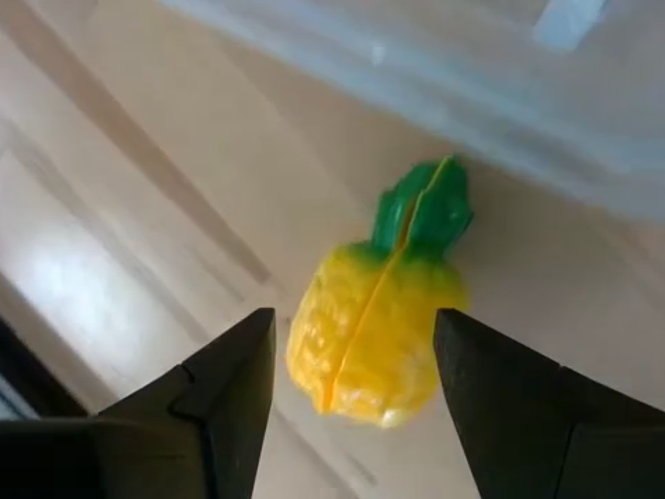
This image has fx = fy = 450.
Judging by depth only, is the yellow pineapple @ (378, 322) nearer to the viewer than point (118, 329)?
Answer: yes
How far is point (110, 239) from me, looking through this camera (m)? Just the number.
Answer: 0.188
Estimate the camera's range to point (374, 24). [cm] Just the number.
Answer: 13.0
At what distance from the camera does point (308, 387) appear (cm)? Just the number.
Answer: 12.6
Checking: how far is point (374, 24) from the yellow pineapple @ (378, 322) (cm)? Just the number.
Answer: 8.5
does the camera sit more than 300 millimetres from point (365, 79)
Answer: no
